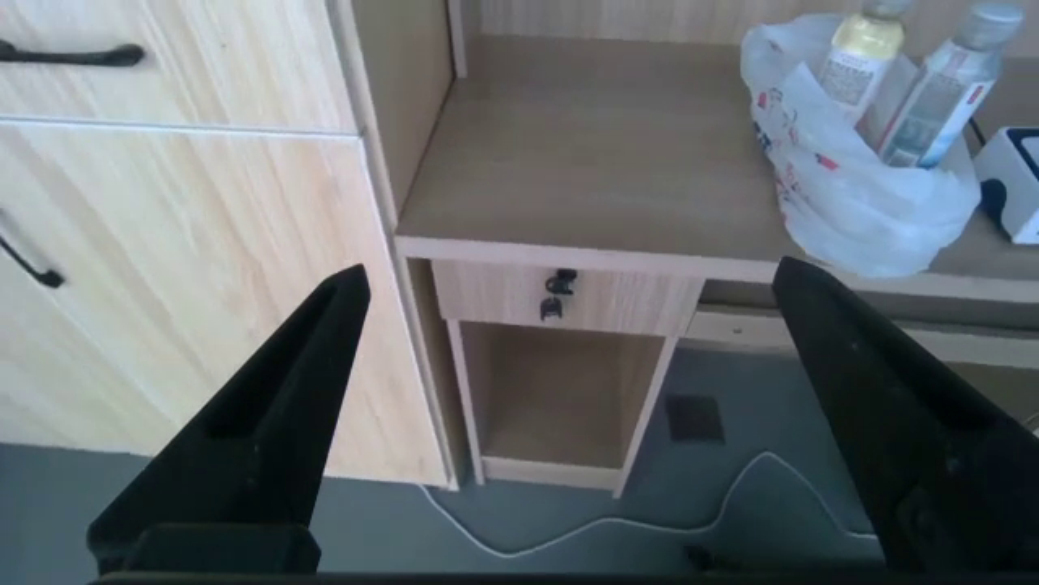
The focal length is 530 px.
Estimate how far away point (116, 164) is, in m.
0.48
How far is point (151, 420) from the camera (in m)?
0.91
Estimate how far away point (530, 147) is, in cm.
62.1
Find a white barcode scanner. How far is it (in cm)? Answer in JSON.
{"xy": [1004, 161], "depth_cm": 52.8}
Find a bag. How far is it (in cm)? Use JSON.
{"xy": [874, 216], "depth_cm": 44.9}
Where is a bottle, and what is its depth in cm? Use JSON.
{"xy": [958, 75], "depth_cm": 44.1}
